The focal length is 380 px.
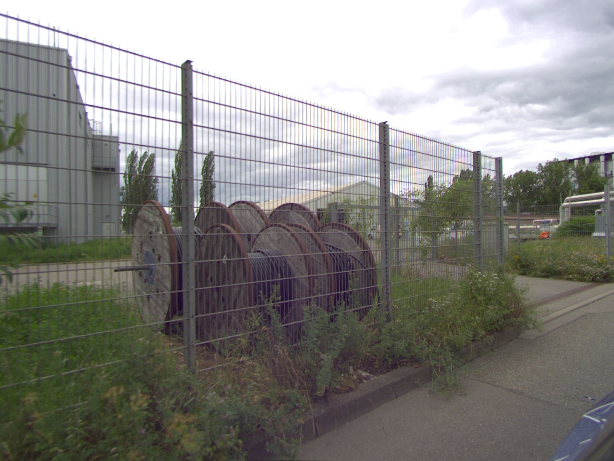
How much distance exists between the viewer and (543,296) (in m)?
8.38

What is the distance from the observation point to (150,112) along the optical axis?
260cm

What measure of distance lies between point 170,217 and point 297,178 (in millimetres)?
2099

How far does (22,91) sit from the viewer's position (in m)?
2.11

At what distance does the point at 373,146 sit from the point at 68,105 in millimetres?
3030

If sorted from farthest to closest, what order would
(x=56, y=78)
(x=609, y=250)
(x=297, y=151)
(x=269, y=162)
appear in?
(x=609, y=250) → (x=297, y=151) → (x=269, y=162) → (x=56, y=78)

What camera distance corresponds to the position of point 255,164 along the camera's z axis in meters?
3.29

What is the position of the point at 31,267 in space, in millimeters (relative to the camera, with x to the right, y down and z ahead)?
(-1596, 204, 2135)

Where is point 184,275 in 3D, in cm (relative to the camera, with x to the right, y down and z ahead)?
(-162, 57, 497)

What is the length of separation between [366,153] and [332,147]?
57 cm

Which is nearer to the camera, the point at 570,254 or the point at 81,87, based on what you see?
the point at 81,87

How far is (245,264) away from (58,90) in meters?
1.89

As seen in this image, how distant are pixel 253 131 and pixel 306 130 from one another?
560 mm

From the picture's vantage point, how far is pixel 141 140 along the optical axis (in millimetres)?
2566

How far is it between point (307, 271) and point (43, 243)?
22.9 m

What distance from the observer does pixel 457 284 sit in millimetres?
6881

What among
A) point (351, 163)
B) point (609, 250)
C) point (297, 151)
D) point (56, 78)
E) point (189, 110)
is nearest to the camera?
point (56, 78)

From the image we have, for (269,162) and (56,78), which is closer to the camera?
(56,78)

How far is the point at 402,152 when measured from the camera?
4.62m

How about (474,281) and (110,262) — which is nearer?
(110,262)

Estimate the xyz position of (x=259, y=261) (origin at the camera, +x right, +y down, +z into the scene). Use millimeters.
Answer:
(-488, 299, 3852)

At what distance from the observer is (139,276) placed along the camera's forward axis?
224 inches

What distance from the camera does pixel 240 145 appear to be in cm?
306
